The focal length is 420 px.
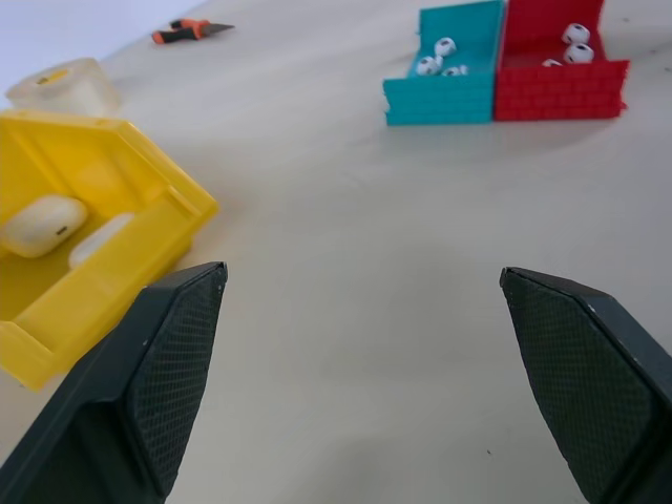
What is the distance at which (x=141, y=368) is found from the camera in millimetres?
61

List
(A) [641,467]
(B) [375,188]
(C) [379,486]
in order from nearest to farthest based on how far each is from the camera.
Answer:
1. (A) [641,467]
2. (C) [379,486]
3. (B) [375,188]

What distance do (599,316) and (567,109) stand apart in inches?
9.81

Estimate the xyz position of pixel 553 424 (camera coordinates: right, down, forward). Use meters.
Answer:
(0.041, 0.033, 0.077)

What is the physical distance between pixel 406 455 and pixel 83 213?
281 millimetres

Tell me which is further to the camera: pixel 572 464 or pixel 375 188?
pixel 375 188

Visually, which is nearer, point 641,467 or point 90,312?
point 641,467

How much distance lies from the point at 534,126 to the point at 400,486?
0.24 metres

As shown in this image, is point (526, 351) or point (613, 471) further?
point (526, 351)

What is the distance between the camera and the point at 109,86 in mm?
504

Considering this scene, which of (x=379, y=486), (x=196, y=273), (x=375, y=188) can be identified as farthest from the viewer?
(x=375, y=188)

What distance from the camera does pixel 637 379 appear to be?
0.06 m

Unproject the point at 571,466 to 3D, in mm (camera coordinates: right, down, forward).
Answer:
(42, 38, 72)

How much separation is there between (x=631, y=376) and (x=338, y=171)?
0.809 ft

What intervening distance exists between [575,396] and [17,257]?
34.9 cm

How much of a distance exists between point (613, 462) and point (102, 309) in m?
0.20

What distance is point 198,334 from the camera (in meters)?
0.08

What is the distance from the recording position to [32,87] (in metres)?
0.45

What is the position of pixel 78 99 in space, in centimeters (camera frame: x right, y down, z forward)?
(-28.6, -17.2, 45.5)

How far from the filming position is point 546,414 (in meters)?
0.08

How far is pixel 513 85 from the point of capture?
27.0cm

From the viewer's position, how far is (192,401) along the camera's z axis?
0.07m

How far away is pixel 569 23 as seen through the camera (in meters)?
0.34
